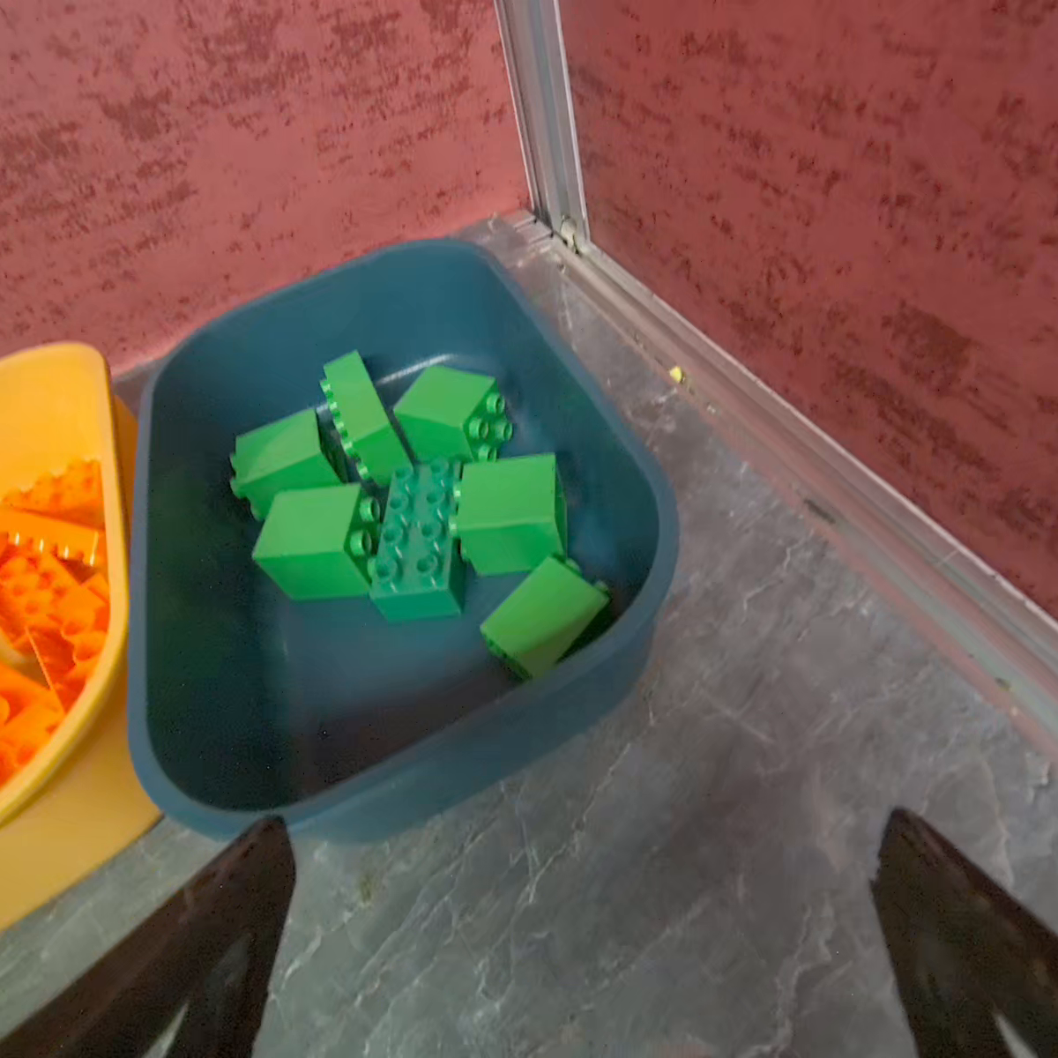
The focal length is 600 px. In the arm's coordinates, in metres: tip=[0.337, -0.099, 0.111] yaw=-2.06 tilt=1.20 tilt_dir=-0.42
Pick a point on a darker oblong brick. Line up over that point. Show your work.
Darker oblong brick: pixel (416, 540)
Going straight down, the gripper lands at: (633, 951)
Error right in the picture ~ -0.075 m
Error up in the picture ~ 0.128 m
Picture right, in the arm's axes = (cos(yaw), sin(yaw)) = (cos(-2.06), sin(-2.06)) = (-0.470, -0.883)
Picture up, in the arm's axes = (-sin(yaw), cos(yaw)) = (0.883, -0.470)
Move = error right * picture right + error up * picture up = -0.075 * (-0.470, -0.883) + 0.128 * (0.883, -0.470) = (0.148, 0.006) m
New position = tip + move = (0.337, -0.099) + (0.148, 0.006) = (0.485, -0.093) m
Distance to move = sqrt(0.148**2 + 0.006**2) = 0.148 m
Already lined up (within 0.02 m)? 0.148 >= 0.02, so no
